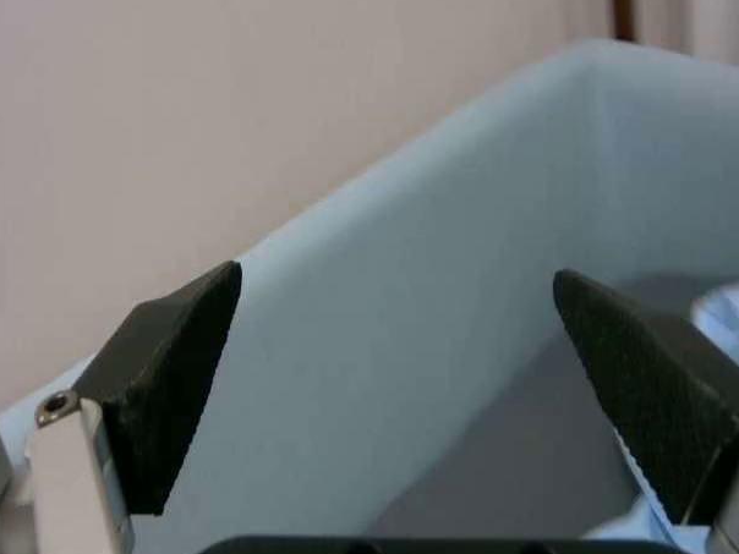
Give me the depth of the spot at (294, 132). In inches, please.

26.6

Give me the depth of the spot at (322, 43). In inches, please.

26.8

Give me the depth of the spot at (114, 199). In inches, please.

22.4

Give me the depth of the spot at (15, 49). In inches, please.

19.8

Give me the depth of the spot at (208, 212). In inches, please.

24.7

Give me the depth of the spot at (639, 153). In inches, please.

27.1

